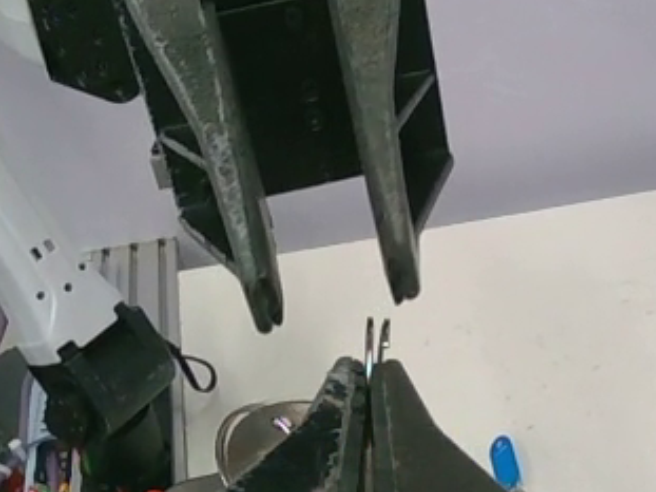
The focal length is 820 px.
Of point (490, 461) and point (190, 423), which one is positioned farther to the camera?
point (190, 423)

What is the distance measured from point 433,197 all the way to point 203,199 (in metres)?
0.059

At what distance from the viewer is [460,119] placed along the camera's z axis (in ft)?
2.875

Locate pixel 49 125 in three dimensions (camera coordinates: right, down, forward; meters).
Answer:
(-0.267, -0.115, 0.811)

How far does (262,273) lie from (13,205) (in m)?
0.411

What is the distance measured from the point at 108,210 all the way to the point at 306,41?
70.2 centimetres

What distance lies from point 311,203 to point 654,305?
1.219 ft

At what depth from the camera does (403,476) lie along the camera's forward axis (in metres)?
0.090

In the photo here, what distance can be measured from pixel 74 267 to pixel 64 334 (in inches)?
1.77

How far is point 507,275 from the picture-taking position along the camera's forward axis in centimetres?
79.9

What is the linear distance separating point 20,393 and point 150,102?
0.596 meters

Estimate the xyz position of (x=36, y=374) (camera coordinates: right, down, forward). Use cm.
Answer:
(-19.5, 8.7, 56.0)

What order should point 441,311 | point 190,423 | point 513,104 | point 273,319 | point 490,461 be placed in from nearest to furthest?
point 273,319 < point 490,461 < point 190,423 < point 441,311 < point 513,104

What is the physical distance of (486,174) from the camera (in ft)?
3.017

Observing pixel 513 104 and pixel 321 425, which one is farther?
pixel 513 104

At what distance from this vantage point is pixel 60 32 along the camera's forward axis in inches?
13.08

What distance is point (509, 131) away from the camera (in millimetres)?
895

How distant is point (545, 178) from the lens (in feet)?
3.076

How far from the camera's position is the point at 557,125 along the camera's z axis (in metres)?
0.900

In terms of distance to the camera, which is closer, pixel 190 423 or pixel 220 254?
pixel 220 254

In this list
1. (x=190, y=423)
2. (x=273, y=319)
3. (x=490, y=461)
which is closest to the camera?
(x=273, y=319)

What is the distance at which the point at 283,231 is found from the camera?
0.915 meters

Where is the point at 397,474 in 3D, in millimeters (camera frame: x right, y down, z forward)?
(8, 25, 90)
